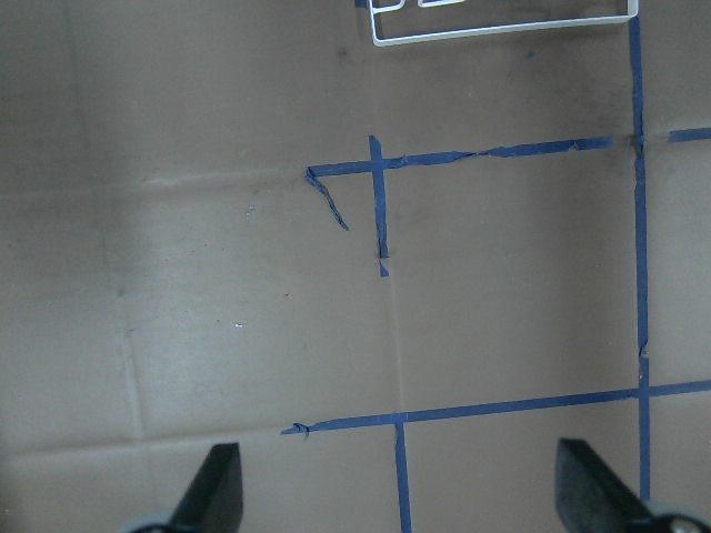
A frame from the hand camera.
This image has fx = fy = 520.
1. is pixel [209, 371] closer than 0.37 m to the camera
No
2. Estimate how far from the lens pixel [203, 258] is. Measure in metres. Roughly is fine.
0.47 m
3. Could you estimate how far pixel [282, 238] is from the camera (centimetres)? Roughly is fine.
47 cm
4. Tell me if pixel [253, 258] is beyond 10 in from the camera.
Yes
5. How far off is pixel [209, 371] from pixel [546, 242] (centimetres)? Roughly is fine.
34 cm
